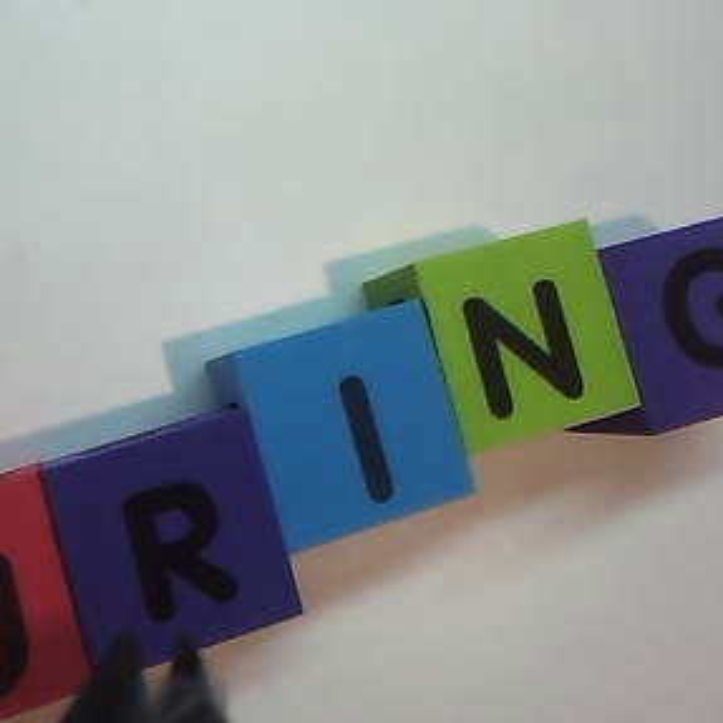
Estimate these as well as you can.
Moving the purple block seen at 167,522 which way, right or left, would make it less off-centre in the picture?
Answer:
Right.
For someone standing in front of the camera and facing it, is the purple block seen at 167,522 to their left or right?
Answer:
Right.
